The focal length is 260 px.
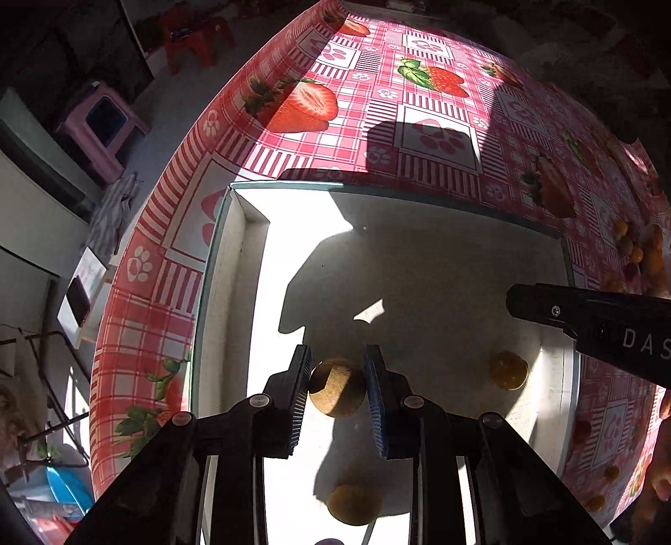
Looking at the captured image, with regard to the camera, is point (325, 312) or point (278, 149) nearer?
point (325, 312)

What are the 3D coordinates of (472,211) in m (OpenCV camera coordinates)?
(0.073, -0.040, 0.123)

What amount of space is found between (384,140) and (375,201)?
0.284ft

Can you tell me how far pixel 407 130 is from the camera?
0.179 m

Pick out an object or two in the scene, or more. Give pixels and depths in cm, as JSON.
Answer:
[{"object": "shallow white tray", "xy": [218, 294], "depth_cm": 11.9}, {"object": "round tan-brown fruit", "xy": [336, 388], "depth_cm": 10.6}]

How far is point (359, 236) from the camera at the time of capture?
146mm

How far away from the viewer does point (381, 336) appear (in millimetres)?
133

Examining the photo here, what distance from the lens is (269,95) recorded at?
162mm

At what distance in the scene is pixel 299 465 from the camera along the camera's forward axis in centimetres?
11.3

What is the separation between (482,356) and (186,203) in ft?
0.629

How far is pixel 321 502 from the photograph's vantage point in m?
0.106

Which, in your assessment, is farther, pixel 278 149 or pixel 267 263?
pixel 278 149

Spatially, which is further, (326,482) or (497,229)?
(497,229)

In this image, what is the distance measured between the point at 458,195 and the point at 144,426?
0.251 m

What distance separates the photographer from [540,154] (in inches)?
7.40

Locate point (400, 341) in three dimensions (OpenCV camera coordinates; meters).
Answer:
(0.033, 0.029, 0.132)

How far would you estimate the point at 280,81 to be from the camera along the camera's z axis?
0.169 meters

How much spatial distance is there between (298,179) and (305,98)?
93mm
